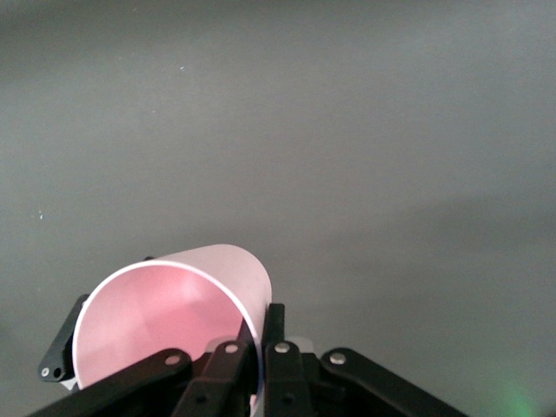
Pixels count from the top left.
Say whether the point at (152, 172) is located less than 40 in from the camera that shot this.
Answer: yes
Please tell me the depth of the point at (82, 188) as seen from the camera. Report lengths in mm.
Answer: 590 mm
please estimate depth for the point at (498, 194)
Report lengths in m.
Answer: 0.493 m
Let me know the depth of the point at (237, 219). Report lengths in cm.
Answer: 56.4 cm
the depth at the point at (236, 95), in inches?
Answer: 20.0 in
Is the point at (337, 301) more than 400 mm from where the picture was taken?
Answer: yes
